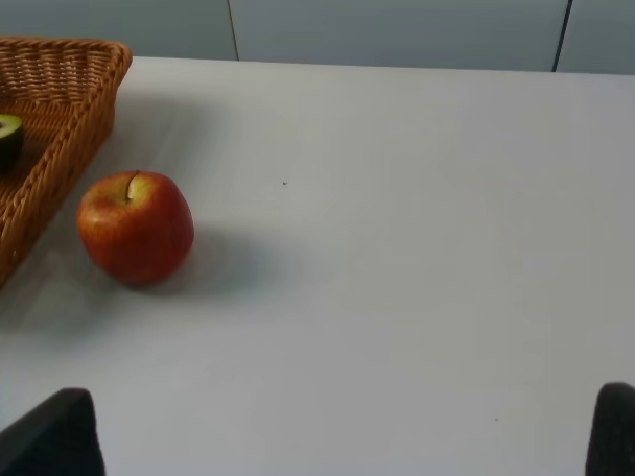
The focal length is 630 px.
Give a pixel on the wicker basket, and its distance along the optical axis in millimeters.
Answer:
(62, 105), 618 millimeters

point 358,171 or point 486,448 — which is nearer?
point 486,448

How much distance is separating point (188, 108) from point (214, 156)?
0.274 feet

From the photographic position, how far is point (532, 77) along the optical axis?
64.0cm

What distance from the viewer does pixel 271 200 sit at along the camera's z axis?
1.755 ft

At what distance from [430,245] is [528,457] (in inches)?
6.87

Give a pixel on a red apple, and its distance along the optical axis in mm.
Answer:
(136, 225), 432 mm

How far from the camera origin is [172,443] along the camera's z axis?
0.390 m

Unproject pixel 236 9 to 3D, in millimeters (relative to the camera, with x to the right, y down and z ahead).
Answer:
(-95, -269, 751)

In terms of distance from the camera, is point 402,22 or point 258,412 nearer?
point 258,412

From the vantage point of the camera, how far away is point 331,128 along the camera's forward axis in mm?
599

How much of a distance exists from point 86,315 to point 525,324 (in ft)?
1.028

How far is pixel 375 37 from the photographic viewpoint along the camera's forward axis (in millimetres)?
739

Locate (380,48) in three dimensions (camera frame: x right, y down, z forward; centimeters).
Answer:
(7.4, -22.3, 74.6)

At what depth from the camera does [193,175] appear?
0.562 metres

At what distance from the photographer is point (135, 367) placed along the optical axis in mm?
428

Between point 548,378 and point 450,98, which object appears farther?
point 450,98

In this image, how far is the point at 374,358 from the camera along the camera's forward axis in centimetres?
42.3

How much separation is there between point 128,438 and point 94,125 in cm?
27.9
